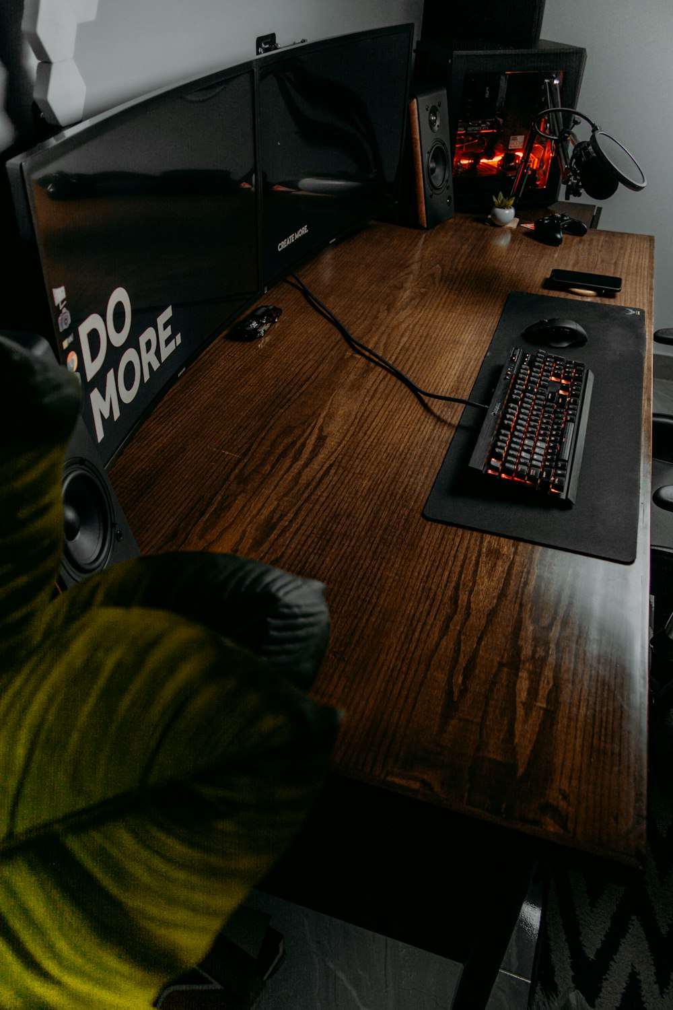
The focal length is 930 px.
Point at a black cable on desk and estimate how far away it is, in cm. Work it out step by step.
Pixel: (370, 351)
Edge pixels: (286, 282), (487, 409)
Apparent size = √((487 - 286)² + (409 - 282)²) = 238 px
True size ≈ 39.9 cm
Distance = focal length × true size / apparent size = 930 × 39.9 / 238 = 155.9 cm
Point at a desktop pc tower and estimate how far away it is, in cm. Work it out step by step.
Pixel: (501, 114)
Edge pixels: (486, 209), (503, 50)
Apparent size = √((503 - 486)² + (209 - 50)²) = 160 px
True size ≈ 36.2 cm
Distance = focal length × true size / apparent size = 930 × 36.2 / 160 = 210.4 cm
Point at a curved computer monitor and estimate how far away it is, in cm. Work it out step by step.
Pixel: (143, 240)
Edge pixels: (101, 458), (189, 83)
Apparent size = √((189 - 101)² + (458 - 83)²) = 385 px
True size ≈ 49.4 cm
Distance = focal length × true size / apparent size = 930 × 49.4 / 385 = 119.3 cm
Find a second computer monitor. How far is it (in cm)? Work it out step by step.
Pixel: (330, 139)
Edge pixels: (268, 285), (366, 32)
Apparent size = √((366 - 268)² + (285 - 32)²) = 271 px
True size ≈ 48.6 cm
Distance = focal length × true size / apparent size = 930 × 48.6 / 271 = 166.8 cm
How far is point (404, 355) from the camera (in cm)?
153.3
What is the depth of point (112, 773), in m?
0.645
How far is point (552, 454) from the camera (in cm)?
128.7
